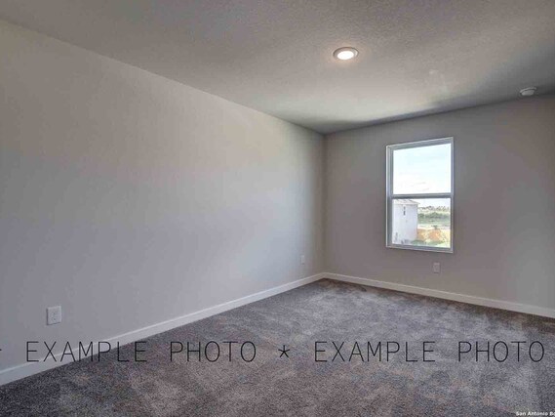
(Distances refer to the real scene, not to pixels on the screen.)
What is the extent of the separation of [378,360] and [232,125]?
2759mm

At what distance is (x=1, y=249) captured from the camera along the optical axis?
218 cm

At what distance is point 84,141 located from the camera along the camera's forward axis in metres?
2.56

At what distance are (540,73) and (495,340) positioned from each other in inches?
93.1

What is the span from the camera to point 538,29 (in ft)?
7.02

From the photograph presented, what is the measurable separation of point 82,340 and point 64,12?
7.48ft

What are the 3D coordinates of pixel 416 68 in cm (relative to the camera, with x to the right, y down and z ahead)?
(121, -120, 278)

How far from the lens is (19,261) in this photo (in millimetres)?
2257

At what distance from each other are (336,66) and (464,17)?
3.31 ft

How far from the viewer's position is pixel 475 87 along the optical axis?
3152 mm

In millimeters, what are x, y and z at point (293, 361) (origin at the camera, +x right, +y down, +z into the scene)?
(118, 1135, 2419)

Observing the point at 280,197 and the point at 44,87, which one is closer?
the point at 44,87

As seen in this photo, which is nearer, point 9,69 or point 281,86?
point 9,69

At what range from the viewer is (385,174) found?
454 centimetres

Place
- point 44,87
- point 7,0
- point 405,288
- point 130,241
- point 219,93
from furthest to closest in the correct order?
point 405,288, point 219,93, point 130,241, point 44,87, point 7,0

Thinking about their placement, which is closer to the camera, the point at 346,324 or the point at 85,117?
the point at 85,117

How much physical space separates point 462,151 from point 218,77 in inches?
116

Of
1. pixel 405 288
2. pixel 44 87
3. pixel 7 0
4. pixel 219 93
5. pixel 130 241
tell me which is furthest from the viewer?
pixel 405 288

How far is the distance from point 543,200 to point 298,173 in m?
2.88

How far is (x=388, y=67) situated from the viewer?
2769mm

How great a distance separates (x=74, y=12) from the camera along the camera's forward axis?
2081 mm

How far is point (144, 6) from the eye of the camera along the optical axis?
2.01 m

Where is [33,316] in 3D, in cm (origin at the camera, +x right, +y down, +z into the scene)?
(-168, 75, 232)
